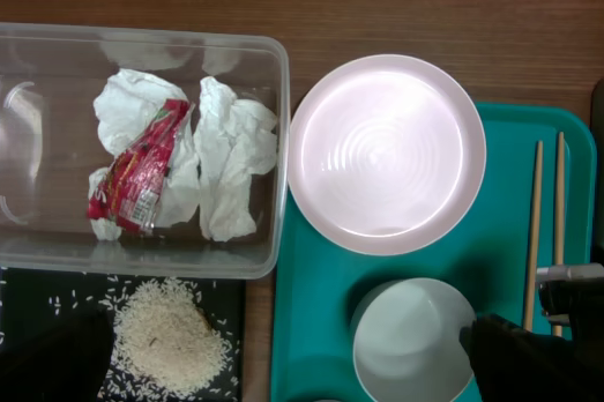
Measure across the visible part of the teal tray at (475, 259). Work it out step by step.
Actual size ≈ 35.5 cm
Opposite edges: (274, 329), (595, 164)
Size in pixels = √((595 - 274)² + (329 - 164)²) = 361 px
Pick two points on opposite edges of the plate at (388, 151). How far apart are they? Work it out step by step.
Actual size ≈ 18.9 cm
Opposite edges: (387, 54), (387, 254)
Size in pixels = 254 - 54 = 200 px
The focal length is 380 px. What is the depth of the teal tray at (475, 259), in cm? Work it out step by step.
Depth = focal length · actual size / size in pixels = 380 · 35.5 / 361 = 37.4 cm
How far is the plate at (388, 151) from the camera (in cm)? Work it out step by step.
Depth = focal length · actual size / size in pixels = 380 · 18.9 / 200 = 35.9 cm
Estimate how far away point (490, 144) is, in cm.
37.6
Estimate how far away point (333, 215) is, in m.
0.37
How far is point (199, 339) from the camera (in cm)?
37.6
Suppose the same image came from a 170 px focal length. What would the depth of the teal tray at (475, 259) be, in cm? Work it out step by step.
Depth = focal length · actual size / size in pixels = 170 · 35.5 / 361 = 16.7 cm
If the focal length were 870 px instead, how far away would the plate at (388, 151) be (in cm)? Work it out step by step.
Depth = focal length · actual size / size in pixels = 870 · 18.9 / 200 = 82.2 cm
